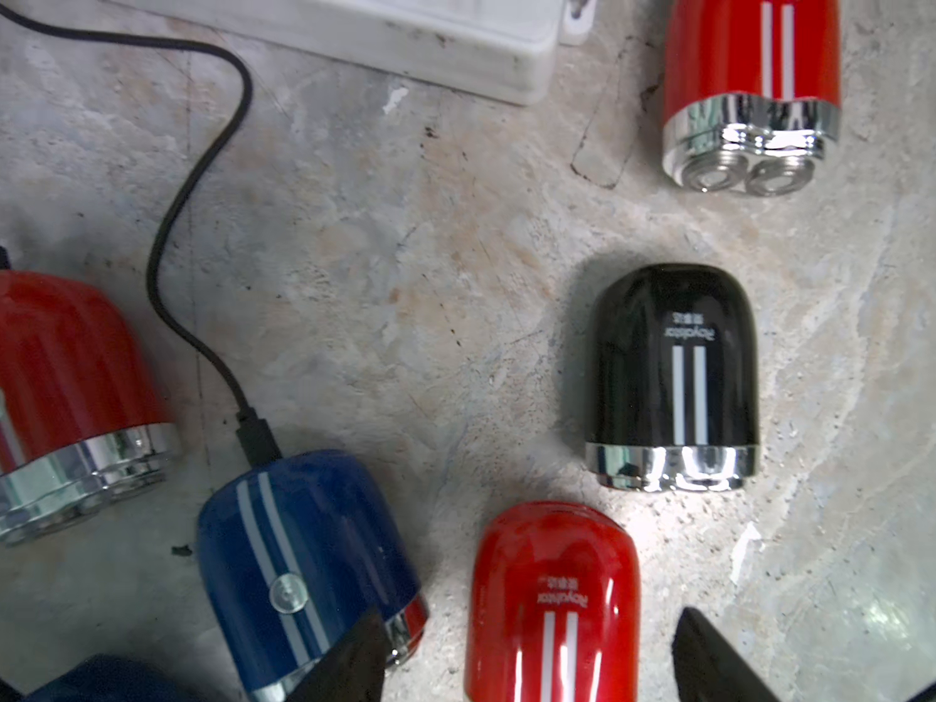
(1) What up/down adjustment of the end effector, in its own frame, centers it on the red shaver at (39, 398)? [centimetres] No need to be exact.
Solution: 3 up
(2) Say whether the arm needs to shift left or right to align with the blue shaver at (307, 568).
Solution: left
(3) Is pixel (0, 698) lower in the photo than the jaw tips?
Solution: yes
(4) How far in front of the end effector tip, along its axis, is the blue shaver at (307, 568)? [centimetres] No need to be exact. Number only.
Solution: 2
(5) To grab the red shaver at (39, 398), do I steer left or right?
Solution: left
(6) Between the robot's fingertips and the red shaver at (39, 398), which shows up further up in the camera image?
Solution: the red shaver at (39, 398)
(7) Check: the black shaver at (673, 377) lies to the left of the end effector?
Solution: no
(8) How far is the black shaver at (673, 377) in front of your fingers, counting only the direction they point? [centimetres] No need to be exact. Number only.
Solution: 5
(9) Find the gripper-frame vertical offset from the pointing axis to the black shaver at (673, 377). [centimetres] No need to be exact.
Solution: 3 up
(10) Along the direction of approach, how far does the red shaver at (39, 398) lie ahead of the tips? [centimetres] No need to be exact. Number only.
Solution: 4
